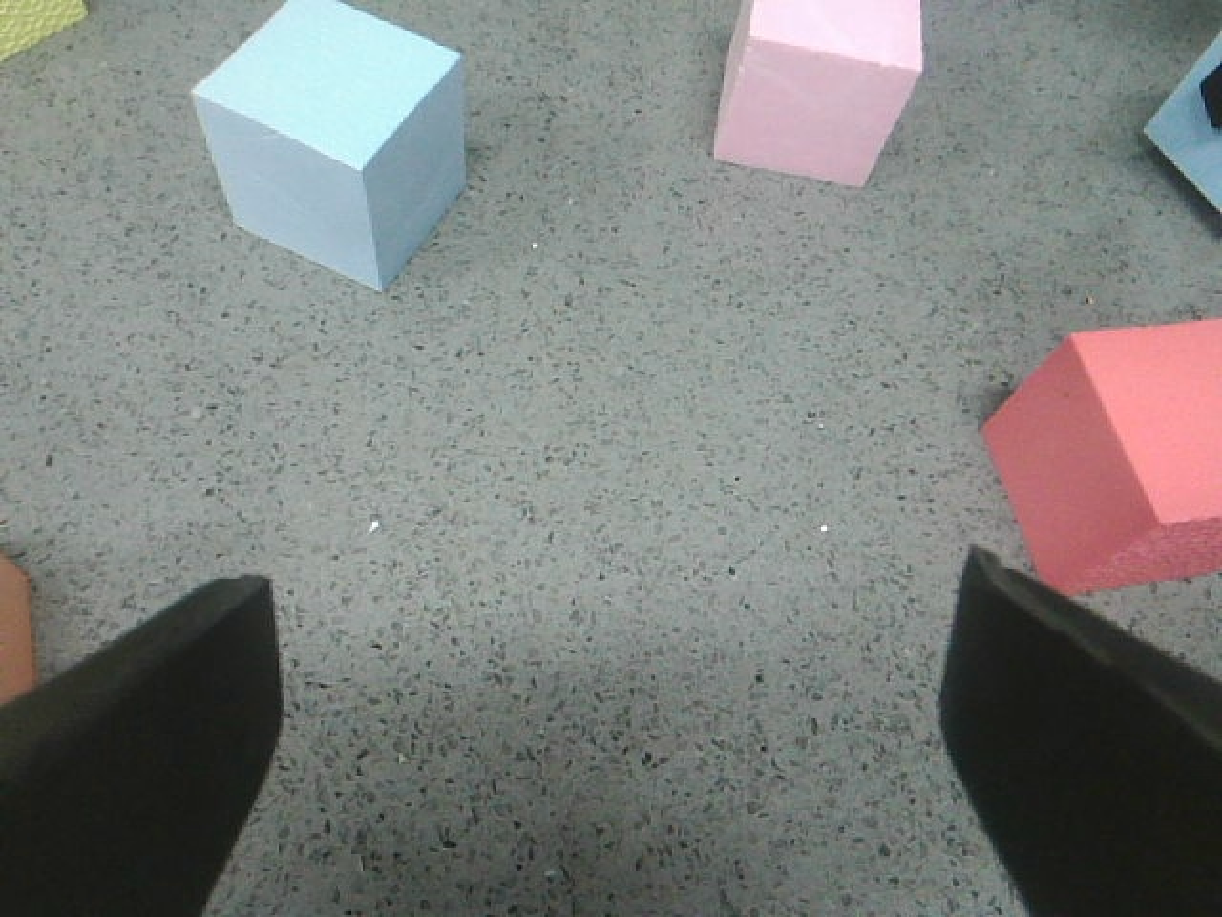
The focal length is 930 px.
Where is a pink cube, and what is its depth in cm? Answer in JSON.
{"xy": [1104, 444], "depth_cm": 26.8}
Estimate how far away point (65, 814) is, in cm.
6.4
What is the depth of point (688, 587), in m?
0.287
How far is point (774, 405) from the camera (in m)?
0.324
